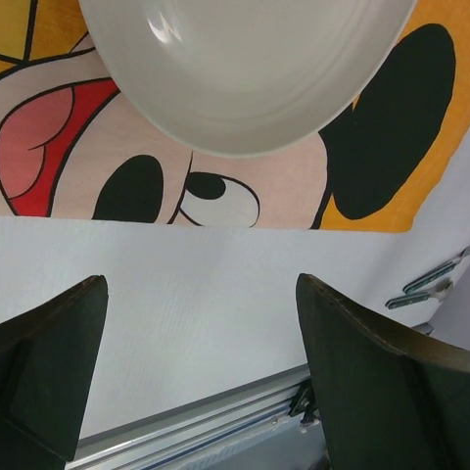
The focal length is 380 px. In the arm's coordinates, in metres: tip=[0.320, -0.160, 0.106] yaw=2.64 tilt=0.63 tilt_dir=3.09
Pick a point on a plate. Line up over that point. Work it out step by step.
Plate: pixel (247, 69)
Going straight down, the gripper lands at: (112, 193)
Gap right in the picture ≈ 0.085 m
Gap up in the picture ≈ 0.056 m
Picture right, in the arm's axes = (cos(yaw), sin(yaw)) = (cos(2.64), sin(2.64)) = (-0.877, 0.481)
Picture up, in the arm's axes = (-sin(yaw), cos(yaw)) = (-0.481, -0.877)
Move = gap right * picture right + gap up * picture up = 0.085 * (-0.877, 0.481) + 0.056 * (-0.481, -0.877) = (-0.101, -0.008) m
New position = tip + move = (0.320, -0.160) + (-0.101, -0.008) = (0.219, -0.168) m
Distance to move = sqrt((-0.101)^2 + (-0.008)^2) = 0.101 m
Lined up to begin with (within 0.02 m)? 0.101 >= 0.02, so no
